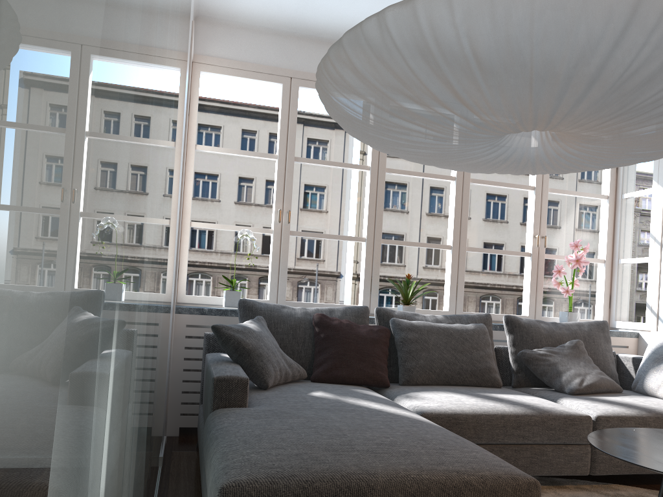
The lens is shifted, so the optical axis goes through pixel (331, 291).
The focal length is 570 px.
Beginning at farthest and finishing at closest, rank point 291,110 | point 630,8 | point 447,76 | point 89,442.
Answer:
point 291,110
point 447,76
point 630,8
point 89,442

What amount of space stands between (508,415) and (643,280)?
55.9 m

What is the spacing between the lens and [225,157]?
195 feet

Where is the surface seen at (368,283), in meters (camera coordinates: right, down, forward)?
(0.27, -0.06, 4.21)

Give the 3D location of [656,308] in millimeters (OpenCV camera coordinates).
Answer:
(2414, 125, 4248)

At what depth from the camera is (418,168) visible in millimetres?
54155

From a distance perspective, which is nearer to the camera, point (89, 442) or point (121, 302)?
point (89, 442)

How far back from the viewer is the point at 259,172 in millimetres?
59249

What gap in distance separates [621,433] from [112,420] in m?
2.01

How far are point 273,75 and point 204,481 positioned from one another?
2967 mm

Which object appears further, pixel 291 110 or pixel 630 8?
pixel 291 110

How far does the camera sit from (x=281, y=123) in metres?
4.05

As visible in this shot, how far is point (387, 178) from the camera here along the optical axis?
180 ft

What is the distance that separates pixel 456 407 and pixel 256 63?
2.73 metres

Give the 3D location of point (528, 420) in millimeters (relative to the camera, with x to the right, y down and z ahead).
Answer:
(968, 636, 2812)

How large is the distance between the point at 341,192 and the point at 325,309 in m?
55.4

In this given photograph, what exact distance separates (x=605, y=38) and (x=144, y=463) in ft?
4.88

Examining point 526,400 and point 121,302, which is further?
point 526,400

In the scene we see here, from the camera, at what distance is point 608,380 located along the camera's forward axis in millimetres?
3516

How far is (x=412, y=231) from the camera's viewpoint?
54198mm

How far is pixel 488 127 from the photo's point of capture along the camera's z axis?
5.63 feet

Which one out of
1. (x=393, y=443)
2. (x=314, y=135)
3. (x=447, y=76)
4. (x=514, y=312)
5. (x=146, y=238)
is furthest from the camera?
(x=314, y=135)

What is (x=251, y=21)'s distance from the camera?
155 inches
